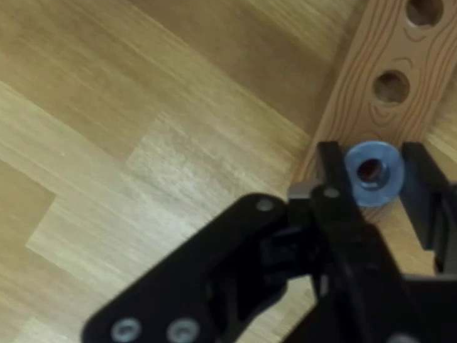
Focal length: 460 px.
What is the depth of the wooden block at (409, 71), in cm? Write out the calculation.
Actual size ≈ 4.1 cm
Edge pixels: (348, 47), (445, 86)
Size in the image = √((445 - 348)² + (86 - 47)²) = 105 px
Distance = focal length × actual size / size in the image = 460 × 4.1 / 105 = 18.0 cm
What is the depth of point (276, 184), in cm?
18.7
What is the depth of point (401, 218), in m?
0.192
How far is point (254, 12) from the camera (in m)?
0.172
